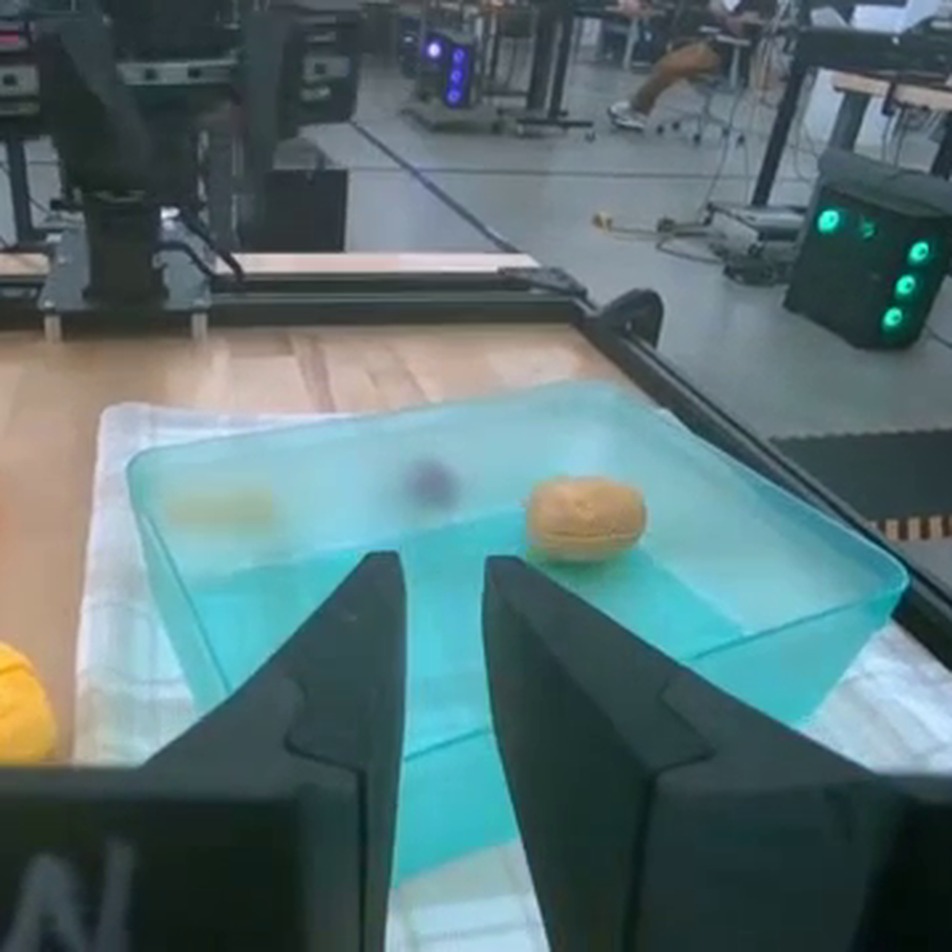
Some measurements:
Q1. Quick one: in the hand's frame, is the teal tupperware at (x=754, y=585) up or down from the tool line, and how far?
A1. Move 13.0 centimeters down.

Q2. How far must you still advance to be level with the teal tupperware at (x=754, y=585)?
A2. 24.6 centimeters along the approach axis.

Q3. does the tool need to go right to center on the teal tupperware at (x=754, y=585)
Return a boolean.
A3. true

